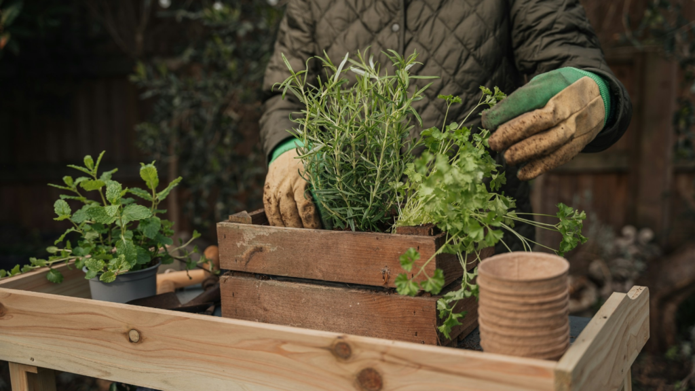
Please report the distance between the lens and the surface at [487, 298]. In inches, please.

35.2

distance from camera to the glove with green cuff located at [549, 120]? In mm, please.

1020

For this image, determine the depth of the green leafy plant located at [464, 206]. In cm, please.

97.0

